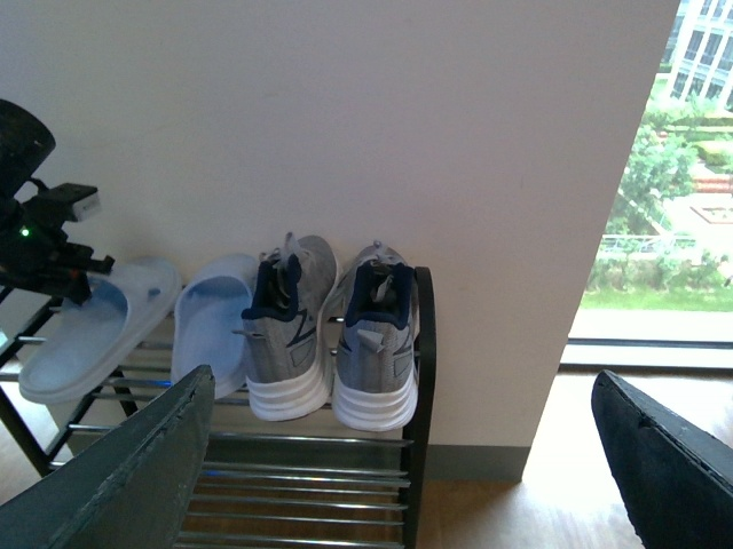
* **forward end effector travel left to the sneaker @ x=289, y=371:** 26.2 cm
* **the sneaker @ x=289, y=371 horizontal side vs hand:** left
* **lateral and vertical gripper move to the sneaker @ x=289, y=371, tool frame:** 8.4 cm to the left, 22.8 cm down
